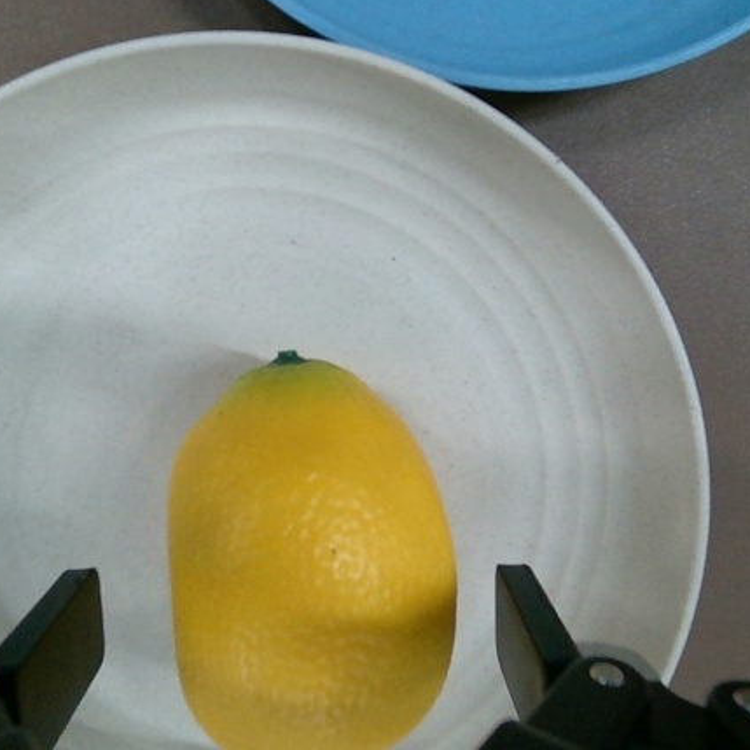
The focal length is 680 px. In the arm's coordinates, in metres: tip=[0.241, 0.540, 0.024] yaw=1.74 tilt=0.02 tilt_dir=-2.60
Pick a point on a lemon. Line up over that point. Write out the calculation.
Lemon: at (312, 541)
Going straight down, the gripper lands at: (299, 579)
Error right in the picture ≈ 0.005 m
Error up in the picture ≈ 0.023 m
Picture right, in the arm's axes = (cos(yaw), sin(yaw)) = (cos(1.74), sin(1.74)) = (-0.168, 0.986)
Picture up, in the arm's axes = (-sin(yaw), cos(yaw)) = (-0.986, -0.168)
Move = error right × picture right + error up × picture up = 0.005 × (-0.168, 0.986) + 0.023 × (-0.986, -0.168) = (-0.024, 0.001) m
New position = tip + move = (0.241, 0.540) + (-0.024, 0.001) = (0.217, 0.541) m
Distance to move = √((-0.024)² + 0.001²) = 0.024 m
Already lined up (within 0.02 m)? 0.024 ≥ 0.02, so no
